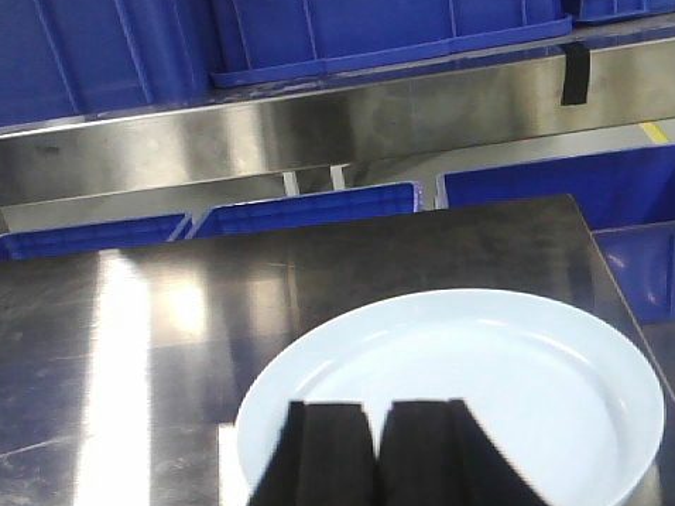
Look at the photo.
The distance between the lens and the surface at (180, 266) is 21.1 inches.
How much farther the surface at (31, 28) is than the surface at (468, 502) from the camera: 21.1 inches.
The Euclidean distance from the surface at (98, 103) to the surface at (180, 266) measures 8.1 inches.
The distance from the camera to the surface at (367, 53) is 27.2 inches.
